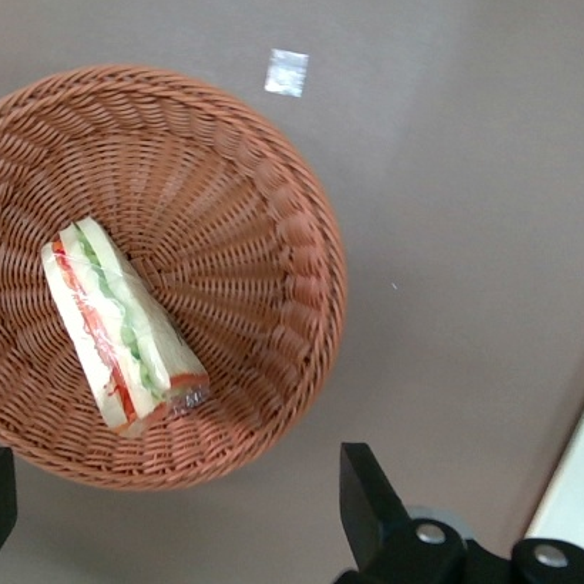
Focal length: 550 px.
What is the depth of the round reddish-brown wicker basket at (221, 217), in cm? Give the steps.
True span ≈ 29.0 cm
Edges: (129, 67), (129, 487)
Span in the image = 487 - 67 = 420 px
Distance = focal length × true span / span in the image = 550 × 29.0 / 420 = 38.0 cm
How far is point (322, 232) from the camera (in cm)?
35.6
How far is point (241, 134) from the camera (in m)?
0.351
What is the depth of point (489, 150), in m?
0.396
